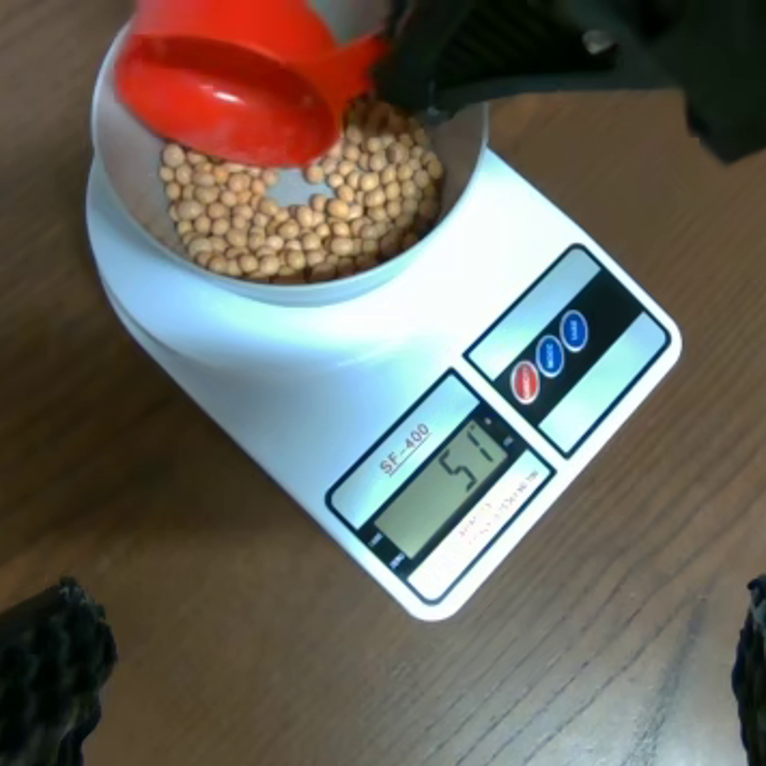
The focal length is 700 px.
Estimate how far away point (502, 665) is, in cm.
25.5
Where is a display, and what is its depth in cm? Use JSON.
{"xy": [455, 474], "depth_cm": 25.4}
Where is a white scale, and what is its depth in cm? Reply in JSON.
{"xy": [427, 399], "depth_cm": 25.7}
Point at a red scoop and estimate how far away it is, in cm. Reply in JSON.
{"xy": [239, 78], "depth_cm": 19.9}
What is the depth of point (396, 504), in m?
0.25
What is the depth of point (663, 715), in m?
0.26
